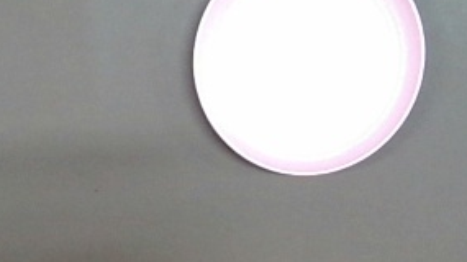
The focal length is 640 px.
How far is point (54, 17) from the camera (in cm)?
56.6
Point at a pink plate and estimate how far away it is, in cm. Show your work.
Position in the image: (310, 40)
Opposite edges: (194, 57), (423, 57)
Span in pixels = 423 - 194 = 229 px
Physical span ~ 19.7 cm
Depth = focal length * physical span / span in pixels = 640 * 19.7 / 229 = 55.1 cm
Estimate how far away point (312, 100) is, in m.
0.565
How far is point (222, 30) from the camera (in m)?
0.549
